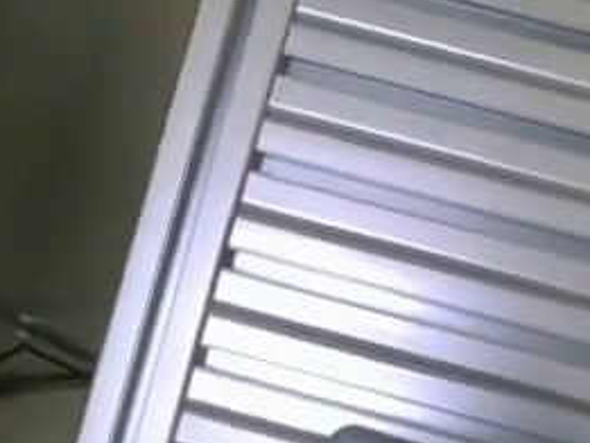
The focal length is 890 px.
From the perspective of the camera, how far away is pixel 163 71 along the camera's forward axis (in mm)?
1288

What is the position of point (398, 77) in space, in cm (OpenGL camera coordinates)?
(4.2, 5.6, -35.9)

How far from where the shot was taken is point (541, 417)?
0.328 m

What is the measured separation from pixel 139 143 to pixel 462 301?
3.229 ft

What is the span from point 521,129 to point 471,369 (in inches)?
3.77

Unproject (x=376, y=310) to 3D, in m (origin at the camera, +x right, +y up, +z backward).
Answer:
(0.032, -0.035, -0.346)

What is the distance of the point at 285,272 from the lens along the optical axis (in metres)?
0.354

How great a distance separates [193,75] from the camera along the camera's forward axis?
37.1 cm

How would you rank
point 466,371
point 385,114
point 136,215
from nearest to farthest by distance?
point 466,371, point 385,114, point 136,215

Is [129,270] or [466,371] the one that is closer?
[466,371]

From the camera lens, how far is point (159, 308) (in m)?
0.364

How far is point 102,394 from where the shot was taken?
35.5 cm

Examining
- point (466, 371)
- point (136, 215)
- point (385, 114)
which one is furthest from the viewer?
point (136, 215)

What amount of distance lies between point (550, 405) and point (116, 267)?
3.230 ft

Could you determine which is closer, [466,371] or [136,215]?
[466,371]

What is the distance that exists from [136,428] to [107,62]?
1.012 meters

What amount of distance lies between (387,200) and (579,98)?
0.085 meters

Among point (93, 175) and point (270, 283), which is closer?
point (270, 283)

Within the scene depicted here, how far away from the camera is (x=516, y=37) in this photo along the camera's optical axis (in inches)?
13.95

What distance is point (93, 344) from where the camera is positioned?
48.89 inches

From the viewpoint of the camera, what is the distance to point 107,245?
1260 mm

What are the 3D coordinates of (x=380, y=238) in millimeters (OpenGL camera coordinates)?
(34, -7, -349)

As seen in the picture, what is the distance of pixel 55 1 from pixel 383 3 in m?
1.059
